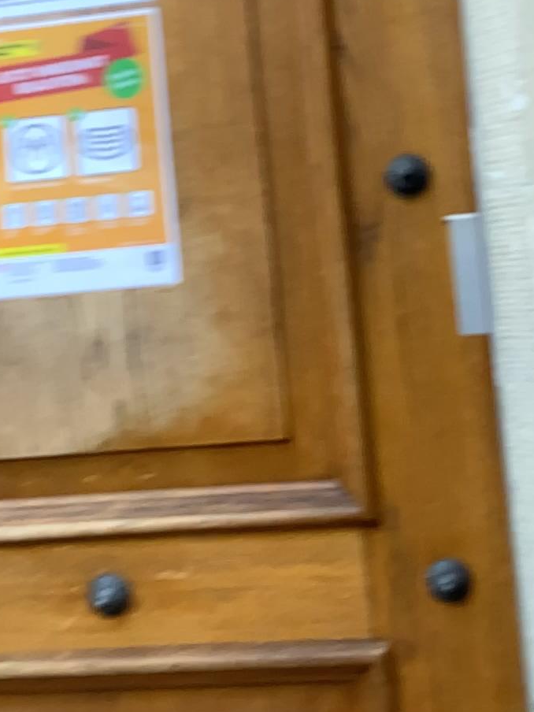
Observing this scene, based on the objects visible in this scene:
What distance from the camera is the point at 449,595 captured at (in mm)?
1288

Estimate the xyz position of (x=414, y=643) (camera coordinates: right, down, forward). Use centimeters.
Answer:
(15, 29, 131)

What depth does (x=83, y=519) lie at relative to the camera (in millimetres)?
1347

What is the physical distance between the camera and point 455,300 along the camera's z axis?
102cm

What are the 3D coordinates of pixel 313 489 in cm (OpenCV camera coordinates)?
(5, 14, 131)

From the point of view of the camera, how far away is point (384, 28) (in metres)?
1.25

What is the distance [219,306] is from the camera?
4.33 feet

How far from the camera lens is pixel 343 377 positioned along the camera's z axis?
131 centimetres

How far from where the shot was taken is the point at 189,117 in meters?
1.31

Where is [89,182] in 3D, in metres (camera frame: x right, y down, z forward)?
(-0.19, -0.19, 1.33)

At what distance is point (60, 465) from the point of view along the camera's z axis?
137cm

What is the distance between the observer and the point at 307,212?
51.2 inches
